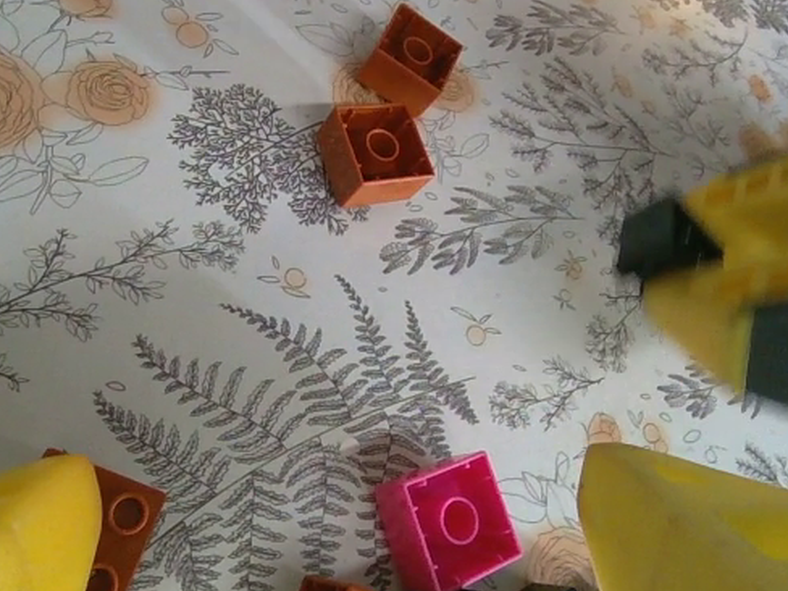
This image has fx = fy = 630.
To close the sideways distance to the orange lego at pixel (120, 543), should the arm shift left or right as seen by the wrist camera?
Left
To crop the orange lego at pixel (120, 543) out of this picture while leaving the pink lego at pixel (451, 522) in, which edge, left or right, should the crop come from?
Left
